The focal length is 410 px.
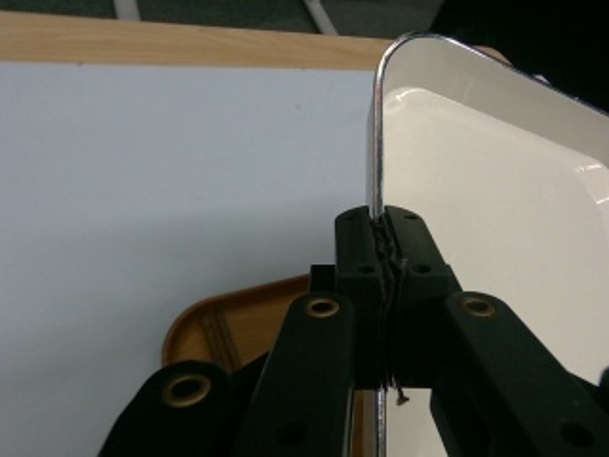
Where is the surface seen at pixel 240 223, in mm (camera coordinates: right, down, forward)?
(-44, -3, 295)

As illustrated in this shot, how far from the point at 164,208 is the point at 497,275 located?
21.9 centimetres

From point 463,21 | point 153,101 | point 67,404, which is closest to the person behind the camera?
point 67,404

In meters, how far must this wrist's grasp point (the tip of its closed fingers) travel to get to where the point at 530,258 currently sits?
0.077

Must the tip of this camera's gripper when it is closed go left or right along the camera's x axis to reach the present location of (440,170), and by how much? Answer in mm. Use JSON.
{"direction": "right", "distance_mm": 33}

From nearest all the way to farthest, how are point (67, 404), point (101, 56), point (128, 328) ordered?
point (67, 404)
point (128, 328)
point (101, 56)

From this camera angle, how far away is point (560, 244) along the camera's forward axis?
15.8cm

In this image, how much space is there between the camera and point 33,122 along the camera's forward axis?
29.7 centimetres

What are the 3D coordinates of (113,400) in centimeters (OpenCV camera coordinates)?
(-9.5, 8.6, 21.3)

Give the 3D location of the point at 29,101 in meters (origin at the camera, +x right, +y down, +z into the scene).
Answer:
(-0.193, -0.089, 0.306)

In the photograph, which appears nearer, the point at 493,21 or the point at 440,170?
the point at 440,170

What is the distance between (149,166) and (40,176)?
0.065 meters

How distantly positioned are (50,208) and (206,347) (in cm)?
13.1

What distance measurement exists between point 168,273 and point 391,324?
0.209 m

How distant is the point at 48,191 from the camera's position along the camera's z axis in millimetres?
271

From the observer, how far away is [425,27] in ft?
6.474

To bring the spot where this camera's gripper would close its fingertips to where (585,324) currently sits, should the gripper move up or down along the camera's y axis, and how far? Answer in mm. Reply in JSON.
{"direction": "down", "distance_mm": 30}

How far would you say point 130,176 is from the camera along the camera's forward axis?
11.55 inches

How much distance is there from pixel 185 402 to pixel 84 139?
0.961 feet

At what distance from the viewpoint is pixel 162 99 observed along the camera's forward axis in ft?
1.128

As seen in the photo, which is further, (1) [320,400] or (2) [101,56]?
(2) [101,56]

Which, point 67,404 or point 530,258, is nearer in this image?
point 530,258

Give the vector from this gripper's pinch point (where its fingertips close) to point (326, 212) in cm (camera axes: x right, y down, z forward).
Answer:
(-0.1, -2.0, 21.1)

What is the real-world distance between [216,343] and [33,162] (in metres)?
0.170

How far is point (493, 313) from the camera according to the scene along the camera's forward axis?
6.4 centimetres

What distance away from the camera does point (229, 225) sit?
292 mm

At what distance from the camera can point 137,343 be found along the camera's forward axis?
232 millimetres
